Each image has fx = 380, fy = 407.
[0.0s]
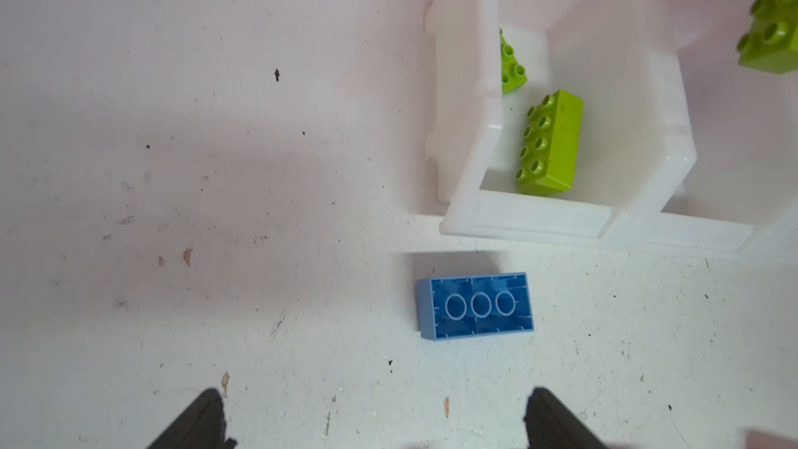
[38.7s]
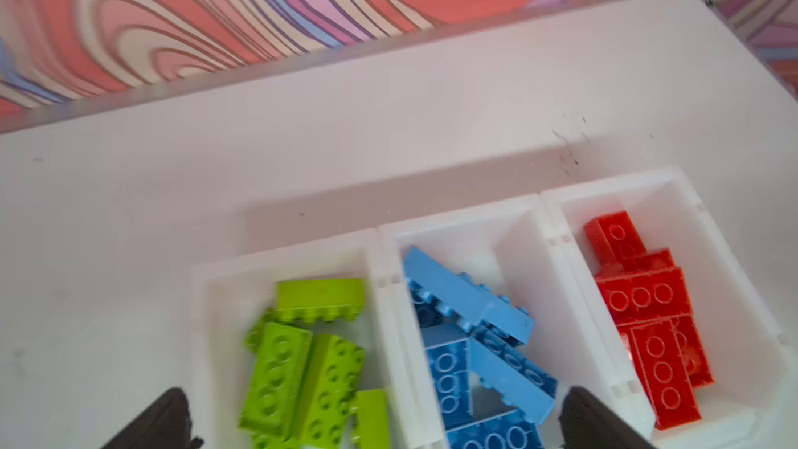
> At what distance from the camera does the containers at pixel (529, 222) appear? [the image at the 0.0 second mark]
Around 22.3 cm.
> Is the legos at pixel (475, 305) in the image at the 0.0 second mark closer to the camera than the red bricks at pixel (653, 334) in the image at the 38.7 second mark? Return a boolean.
True
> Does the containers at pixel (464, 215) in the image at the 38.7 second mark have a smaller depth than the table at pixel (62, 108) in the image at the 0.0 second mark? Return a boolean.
False
